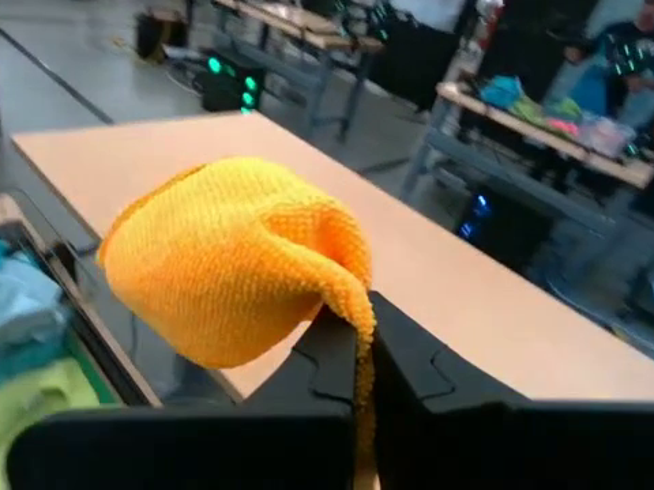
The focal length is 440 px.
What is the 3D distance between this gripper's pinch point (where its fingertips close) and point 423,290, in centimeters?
83.5

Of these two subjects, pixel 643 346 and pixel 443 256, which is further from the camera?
pixel 643 346

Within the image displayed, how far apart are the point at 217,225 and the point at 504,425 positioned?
85mm

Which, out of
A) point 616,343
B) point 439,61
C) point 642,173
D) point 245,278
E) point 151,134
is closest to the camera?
point 245,278

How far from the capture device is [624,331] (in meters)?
2.632

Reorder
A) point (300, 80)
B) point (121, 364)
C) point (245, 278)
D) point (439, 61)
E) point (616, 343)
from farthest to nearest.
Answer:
1. point (439, 61)
2. point (300, 80)
3. point (616, 343)
4. point (121, 364)
5. point (245, 278)

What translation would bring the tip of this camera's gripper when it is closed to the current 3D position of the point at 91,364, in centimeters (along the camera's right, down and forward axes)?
(-32.7, 14.5, 47.7)

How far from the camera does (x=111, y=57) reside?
4166 millimetres

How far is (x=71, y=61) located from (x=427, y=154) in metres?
3.232

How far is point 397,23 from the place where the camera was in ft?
12.971

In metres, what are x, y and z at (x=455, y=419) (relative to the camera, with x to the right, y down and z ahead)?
(0.015, 0.020, 0.051)

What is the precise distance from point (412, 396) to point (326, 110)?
163.06 inches

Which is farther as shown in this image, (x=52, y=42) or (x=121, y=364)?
(x=52, y=42)

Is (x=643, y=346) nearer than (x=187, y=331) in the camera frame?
No

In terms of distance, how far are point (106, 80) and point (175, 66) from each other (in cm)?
74.1

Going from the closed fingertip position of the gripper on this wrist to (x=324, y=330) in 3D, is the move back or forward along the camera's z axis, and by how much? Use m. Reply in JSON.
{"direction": "back", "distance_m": 0.027}

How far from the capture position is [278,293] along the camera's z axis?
0.343 feet

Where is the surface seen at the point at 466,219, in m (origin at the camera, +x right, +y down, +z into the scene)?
(0.856, -0.156, 2.771)

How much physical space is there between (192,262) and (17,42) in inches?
198.31

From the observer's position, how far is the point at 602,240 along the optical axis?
8.471 feet

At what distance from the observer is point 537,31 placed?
8.825ft

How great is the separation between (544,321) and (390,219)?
1.362ft

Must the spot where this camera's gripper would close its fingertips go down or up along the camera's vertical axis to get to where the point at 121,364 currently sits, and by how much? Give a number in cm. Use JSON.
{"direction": "down", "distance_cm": 14.4}

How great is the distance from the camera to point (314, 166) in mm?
1276

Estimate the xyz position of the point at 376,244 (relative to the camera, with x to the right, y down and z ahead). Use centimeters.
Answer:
(11.1, -0.2, 101.4)

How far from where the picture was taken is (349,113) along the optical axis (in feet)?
12.958

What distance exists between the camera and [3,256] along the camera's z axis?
57.3 cm
